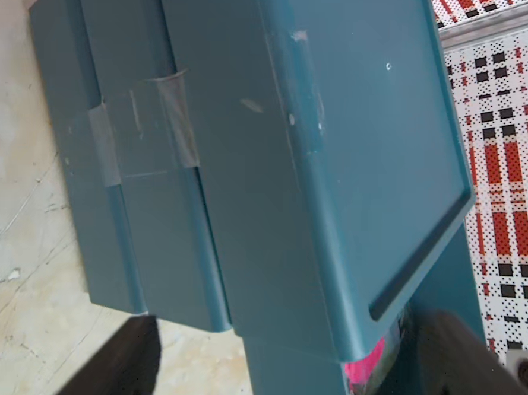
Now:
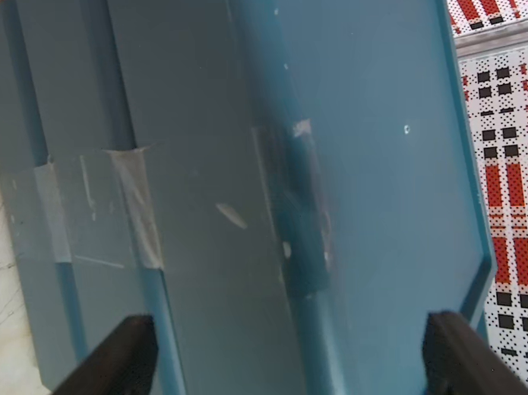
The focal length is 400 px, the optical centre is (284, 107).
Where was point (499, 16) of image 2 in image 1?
[493, 4]
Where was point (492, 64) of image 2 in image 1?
[488, 50]
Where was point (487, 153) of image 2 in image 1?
[486, 134]
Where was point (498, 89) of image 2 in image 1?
[494, 73]
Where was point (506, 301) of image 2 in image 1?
[508, 272]
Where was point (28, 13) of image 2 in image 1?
out of view
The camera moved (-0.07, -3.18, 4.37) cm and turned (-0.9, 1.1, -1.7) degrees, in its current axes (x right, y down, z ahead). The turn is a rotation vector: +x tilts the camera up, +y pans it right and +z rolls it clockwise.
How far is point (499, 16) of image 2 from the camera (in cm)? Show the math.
In image 1: (493, 4)
Lens distortion: small, but non-square pixels can throw off triangulation
Estimated depth ≈ 72.2 cm
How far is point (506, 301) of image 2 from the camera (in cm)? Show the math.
In image 1: (508, 272)
Lens distortion: small, but non-square pixels can throw off triangulation
Estimated depth ≈ 63.8 cm
